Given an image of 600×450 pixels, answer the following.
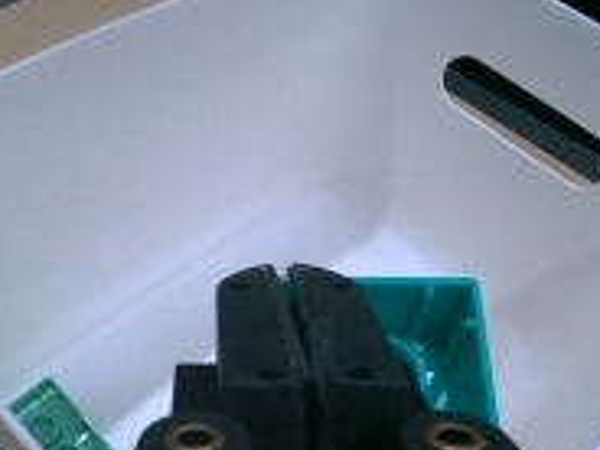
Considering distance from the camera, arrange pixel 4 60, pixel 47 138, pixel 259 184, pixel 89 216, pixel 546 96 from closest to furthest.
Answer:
1. pixel 47 138
2. pixel 89 216
3. pixel 546 96
4. pixel 259 184
5. pixel 4 60

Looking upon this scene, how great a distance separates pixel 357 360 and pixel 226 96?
22.7 centimetres

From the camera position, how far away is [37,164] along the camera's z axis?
231mm

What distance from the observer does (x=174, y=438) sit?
0.068m

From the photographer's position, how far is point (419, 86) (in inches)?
13.61

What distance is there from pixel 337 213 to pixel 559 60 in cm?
13.4

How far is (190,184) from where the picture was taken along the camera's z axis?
12.45 inches

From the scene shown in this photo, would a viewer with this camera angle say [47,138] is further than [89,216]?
No

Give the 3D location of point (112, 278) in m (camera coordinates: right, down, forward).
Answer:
(-0.085, 0.024, 0.310)

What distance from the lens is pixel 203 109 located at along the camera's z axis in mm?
289

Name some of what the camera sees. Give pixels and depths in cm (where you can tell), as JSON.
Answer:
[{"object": "green brick", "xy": [73, 438], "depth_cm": 25.3}, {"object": "teal brick", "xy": [445, 344]}]

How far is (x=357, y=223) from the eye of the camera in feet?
1.273

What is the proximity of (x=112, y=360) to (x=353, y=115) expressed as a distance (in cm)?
16.8

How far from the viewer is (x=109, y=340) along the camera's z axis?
0.306 metres

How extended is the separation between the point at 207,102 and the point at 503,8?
126 mm

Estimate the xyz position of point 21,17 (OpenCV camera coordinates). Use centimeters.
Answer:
(-18.3, -13.5, 45.6)

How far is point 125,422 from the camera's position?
28.5cm

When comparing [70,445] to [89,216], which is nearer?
[70,445]
